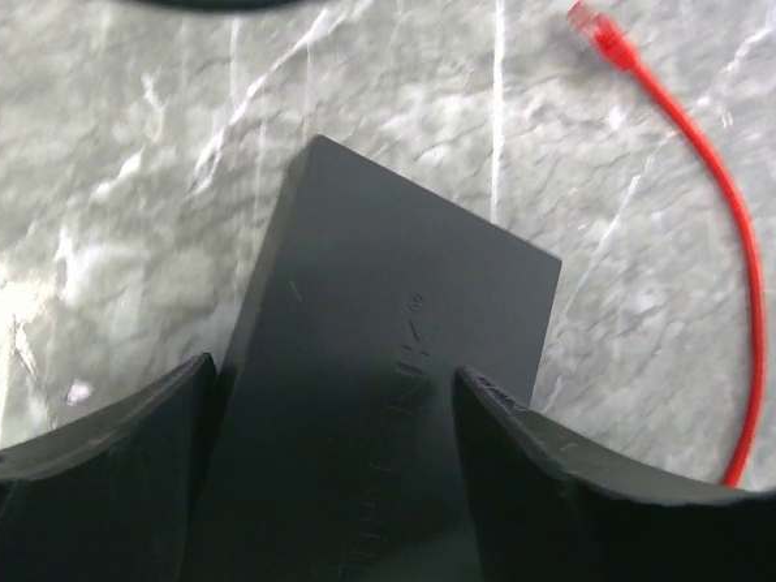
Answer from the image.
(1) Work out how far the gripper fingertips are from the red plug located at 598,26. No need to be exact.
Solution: 21 cm
